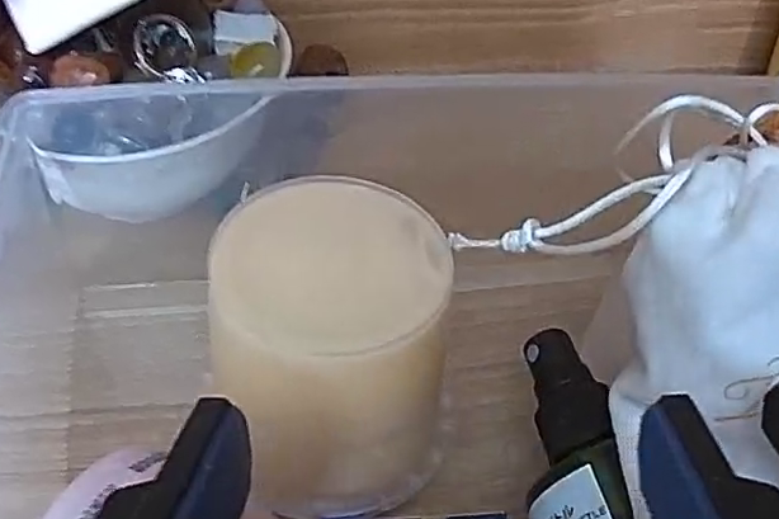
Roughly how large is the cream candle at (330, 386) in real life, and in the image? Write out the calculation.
Actual size ~ 8.1 cm
Endpoints: (330, 178), (330, 514)
Apparent size = 514 - 178 = 336 px
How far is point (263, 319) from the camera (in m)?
0.152
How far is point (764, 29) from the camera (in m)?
0.391
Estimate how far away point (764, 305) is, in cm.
14.8
